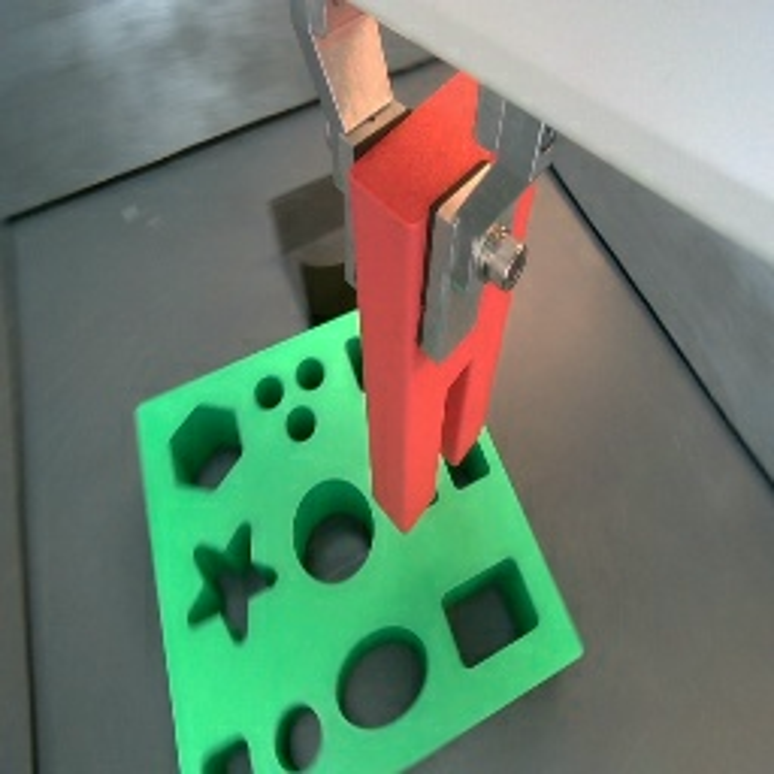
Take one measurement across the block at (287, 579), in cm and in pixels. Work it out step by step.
True size ~ 22.9 cm
Edges: (163, 634), (510, 484)
Size in the image = sqrt((510 - 163)**2 + (634 - 484)**2) = 378 px
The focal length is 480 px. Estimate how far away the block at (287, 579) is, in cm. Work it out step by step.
Distance from the camera = focal length * true size / size in the image = 480 * 22.9 / 378 = 29.1 cm
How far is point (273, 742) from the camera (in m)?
0.26
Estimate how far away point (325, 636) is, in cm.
28.2
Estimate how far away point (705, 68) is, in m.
0.06
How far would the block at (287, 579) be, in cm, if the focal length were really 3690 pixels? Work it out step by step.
Distance from the camera = focal length * true size / size in the image = 3690 * 22.9 / 378 = 223.5 cm
